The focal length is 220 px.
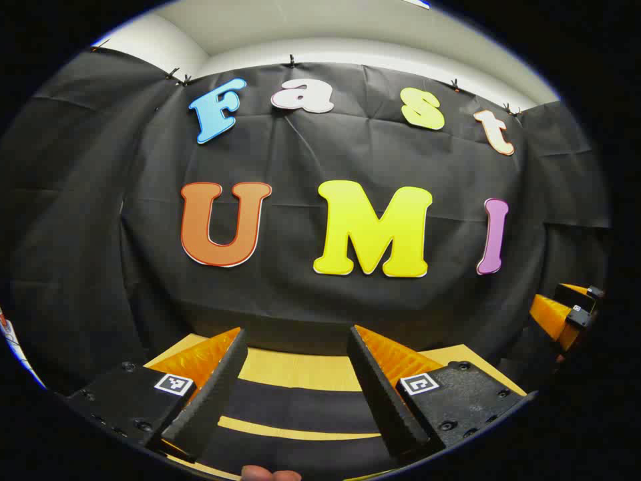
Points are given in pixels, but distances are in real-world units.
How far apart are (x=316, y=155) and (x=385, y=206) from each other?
262 mm

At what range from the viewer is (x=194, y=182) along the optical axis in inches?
22.67

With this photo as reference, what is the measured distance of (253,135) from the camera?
597 mm

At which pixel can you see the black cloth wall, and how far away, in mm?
[304, 294], 574 mm

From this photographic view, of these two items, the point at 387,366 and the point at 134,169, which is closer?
the point at 387,366

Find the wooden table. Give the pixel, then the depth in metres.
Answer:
(290, 371), 0.506 metres

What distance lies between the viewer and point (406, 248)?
0.575 metres

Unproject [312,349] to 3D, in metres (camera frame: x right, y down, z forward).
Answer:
(-0.020, 0.394, 0.604)

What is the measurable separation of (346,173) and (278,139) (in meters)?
0.252

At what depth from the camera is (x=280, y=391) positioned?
39.8 centimetres

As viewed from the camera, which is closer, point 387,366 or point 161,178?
point 387,366

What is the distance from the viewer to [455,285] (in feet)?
1.885

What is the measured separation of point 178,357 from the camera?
8.1cm

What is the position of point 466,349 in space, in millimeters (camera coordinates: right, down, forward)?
(590, 477, 589)

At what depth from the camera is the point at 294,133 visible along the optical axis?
1.964ft

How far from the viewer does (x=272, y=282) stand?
22.70 inches

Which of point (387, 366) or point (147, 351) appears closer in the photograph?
point (387, 366)

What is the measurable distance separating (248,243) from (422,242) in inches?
19.95

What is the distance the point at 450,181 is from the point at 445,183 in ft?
0.080
